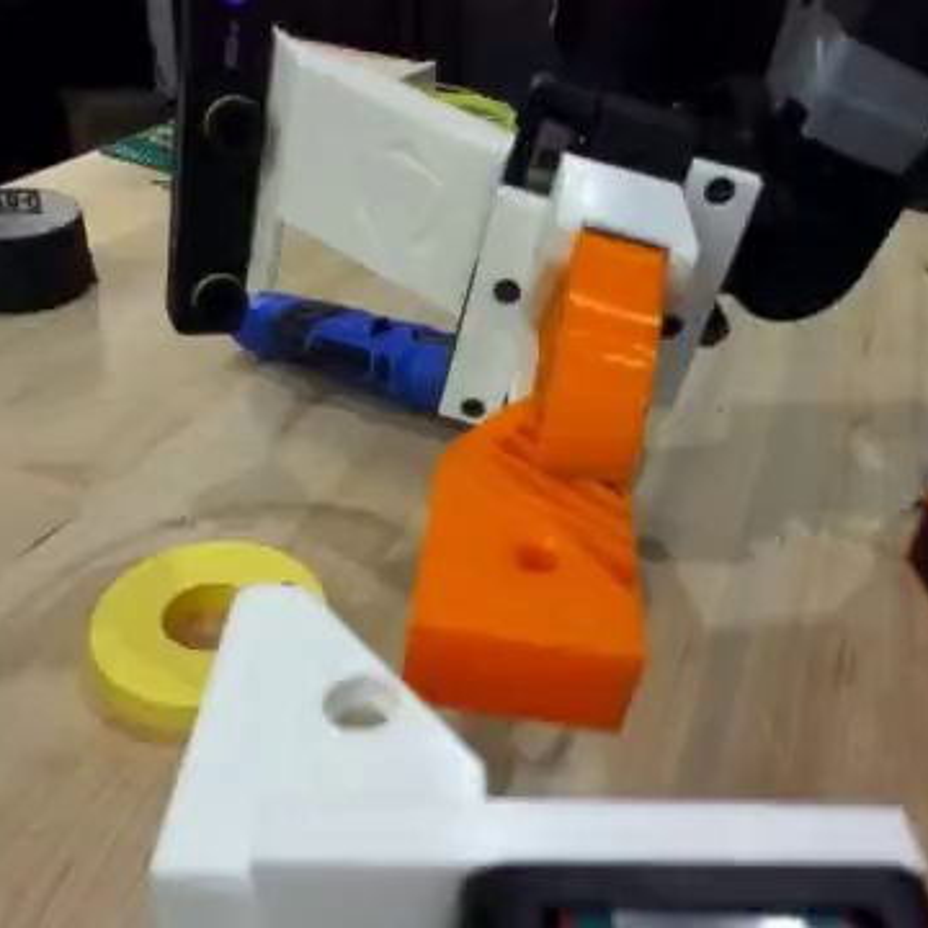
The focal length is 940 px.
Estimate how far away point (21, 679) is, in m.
0.35
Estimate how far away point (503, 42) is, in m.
1.48
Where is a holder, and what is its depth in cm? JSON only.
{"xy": [320, 735], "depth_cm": 12.4}
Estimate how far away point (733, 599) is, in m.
0.42
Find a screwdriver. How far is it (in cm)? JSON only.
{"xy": [346, 349], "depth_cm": 51.0}
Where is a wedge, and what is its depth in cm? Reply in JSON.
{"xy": [540, 529], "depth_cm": 17.0}
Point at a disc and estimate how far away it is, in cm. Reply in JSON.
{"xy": [192, 622], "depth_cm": 37.4}
